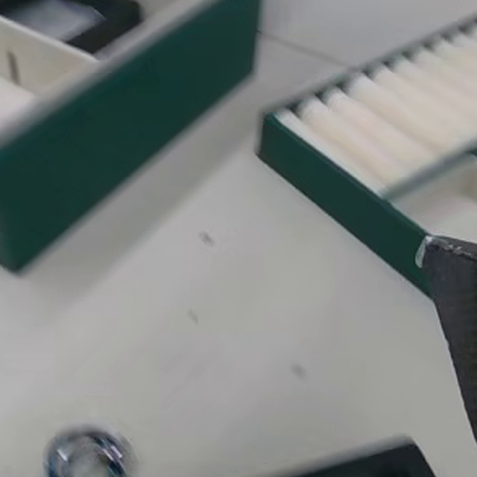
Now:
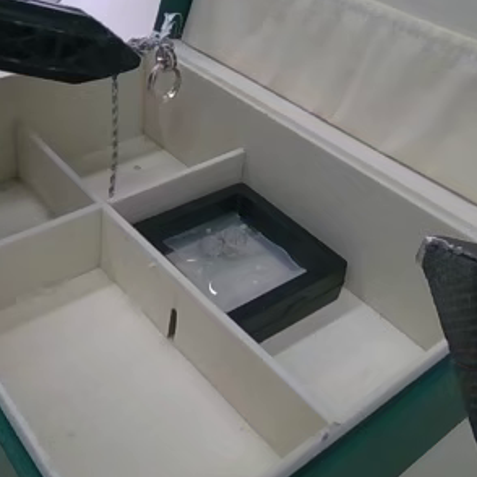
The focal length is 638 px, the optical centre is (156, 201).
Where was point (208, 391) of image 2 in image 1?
hidden
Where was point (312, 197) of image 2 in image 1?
out of view
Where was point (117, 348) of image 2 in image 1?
out of view
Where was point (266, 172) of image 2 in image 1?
out of view
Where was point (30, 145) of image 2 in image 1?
out of view
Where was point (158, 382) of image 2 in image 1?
[12, 108]
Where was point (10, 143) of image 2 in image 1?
out of view
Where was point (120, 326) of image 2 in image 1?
out of view
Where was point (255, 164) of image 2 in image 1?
out of view
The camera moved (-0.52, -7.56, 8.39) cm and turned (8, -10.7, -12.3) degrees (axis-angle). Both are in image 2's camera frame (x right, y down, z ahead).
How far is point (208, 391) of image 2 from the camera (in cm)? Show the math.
In image 1: hidden, so can't triangulate
Estimated depth ≈ 23.2 cm
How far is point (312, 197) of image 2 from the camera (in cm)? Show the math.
In image 1: out of view, so can't triangulate
Estimated depth ≈ 27.5 cm
